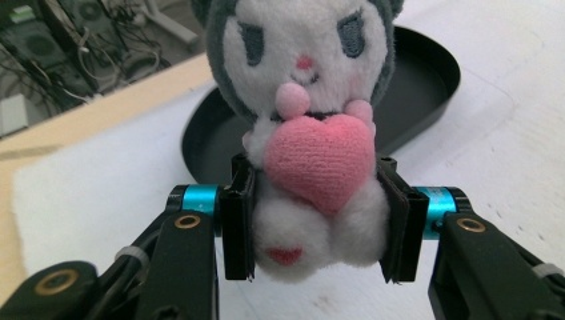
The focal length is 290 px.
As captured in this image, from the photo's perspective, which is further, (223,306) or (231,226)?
(223,306)

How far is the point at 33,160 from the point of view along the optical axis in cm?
31.0

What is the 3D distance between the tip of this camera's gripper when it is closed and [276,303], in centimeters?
12.9

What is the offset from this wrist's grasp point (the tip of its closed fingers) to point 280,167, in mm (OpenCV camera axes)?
(-10, -6, -51)

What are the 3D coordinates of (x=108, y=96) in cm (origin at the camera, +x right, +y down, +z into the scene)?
(-22.4, -8.2, 36.9)

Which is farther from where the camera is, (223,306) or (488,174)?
(488,174)

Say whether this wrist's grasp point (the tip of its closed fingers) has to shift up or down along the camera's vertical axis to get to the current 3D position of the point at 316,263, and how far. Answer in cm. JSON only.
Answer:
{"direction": "down", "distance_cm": 1.8}

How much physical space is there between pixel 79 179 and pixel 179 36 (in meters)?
1.424

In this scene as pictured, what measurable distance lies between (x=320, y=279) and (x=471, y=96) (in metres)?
0.254

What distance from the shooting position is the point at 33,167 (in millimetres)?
284

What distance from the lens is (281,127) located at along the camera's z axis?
0.211 ft

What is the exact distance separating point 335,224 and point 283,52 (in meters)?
0.041

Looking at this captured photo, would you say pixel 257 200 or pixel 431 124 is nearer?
pixel 257 200

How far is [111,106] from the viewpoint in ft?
1.171

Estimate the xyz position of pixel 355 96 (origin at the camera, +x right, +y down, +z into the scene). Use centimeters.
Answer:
(1.7, -1.5, 7.0)

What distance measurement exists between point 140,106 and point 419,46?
338 mm

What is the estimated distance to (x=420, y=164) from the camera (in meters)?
0.263

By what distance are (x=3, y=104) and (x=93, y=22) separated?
1.649ft

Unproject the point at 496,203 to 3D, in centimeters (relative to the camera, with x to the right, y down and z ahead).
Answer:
(17.7, 3.6, 23.8)

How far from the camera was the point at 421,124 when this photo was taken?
0.855 ft

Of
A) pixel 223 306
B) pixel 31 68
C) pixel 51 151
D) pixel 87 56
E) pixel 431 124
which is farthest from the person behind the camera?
pixel 87 56

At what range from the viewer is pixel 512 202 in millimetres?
237

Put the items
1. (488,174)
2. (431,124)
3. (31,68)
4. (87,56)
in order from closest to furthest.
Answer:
(488,174) < (431,124) < (31,68) < (87,56)

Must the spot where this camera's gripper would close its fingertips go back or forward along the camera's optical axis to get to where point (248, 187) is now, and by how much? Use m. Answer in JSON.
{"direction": "back", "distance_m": 0.039}

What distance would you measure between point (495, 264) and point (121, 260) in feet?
0.253

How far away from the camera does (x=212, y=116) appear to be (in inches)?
11.63

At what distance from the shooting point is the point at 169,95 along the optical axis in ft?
1.180
